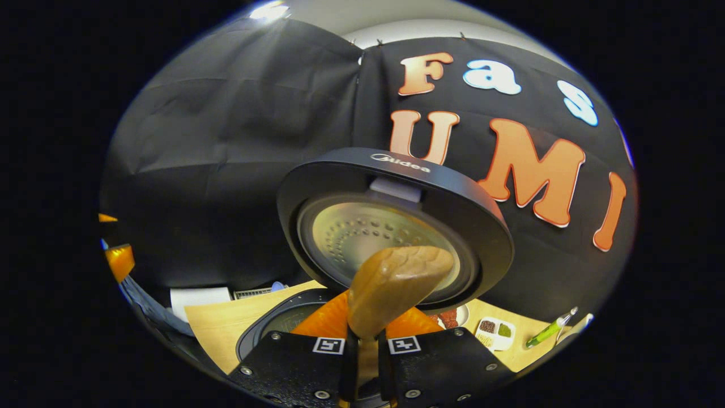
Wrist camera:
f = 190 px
the plate located at 450,317 camera distance	39.3cm
3D distance between the plate located at 450,317 and the spoon located at 396,283	51.7cm
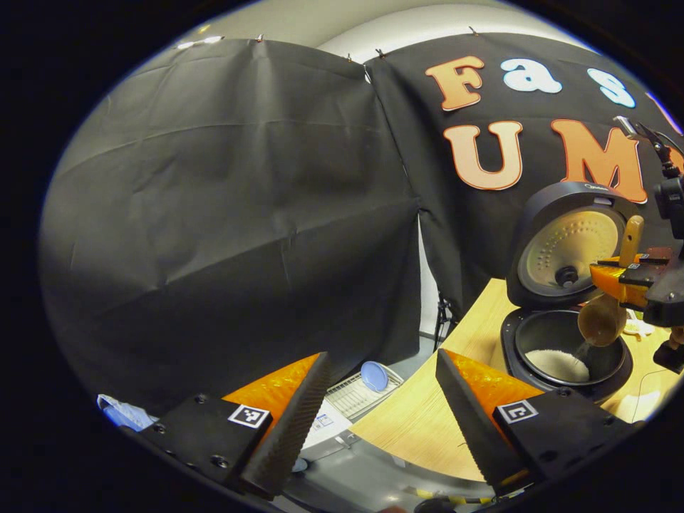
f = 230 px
the wooden table located at 418,420 camera distance	27.9cm
3D distance between the blue plate located at 375,376 and the wooden table located at 418,420	89.0cm
